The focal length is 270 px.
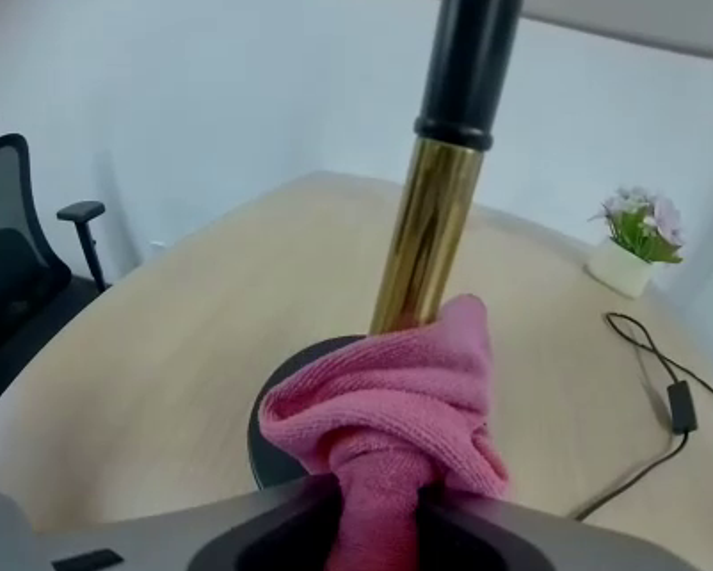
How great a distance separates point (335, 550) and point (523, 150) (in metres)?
0.82

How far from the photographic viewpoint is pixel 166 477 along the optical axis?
0.355 feet

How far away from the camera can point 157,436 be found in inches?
5.02

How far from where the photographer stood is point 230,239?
1.152ft

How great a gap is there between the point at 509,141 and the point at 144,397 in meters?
0.83

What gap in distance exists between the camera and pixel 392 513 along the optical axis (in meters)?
0.07

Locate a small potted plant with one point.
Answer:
(632, 235)

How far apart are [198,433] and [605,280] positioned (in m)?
0.65

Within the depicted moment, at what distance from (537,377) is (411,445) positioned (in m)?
0.18

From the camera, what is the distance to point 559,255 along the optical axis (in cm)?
48.4

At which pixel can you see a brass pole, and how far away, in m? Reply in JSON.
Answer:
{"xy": [424, 251], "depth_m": 0.081}

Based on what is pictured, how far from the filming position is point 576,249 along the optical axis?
1.825 feet

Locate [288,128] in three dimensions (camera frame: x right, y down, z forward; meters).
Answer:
(-0.192, -0.449, 0.737)

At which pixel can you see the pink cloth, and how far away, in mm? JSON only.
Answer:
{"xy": [397, 402], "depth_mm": 88}

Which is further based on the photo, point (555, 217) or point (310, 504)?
point (555, 217)

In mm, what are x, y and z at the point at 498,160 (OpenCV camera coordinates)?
(357, -338, 638)

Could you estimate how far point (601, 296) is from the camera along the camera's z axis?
0.36 meters

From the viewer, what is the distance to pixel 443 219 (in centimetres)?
7.7

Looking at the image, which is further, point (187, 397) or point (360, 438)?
point (187, 397)

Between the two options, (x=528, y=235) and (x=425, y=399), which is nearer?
(x=425, y=399)
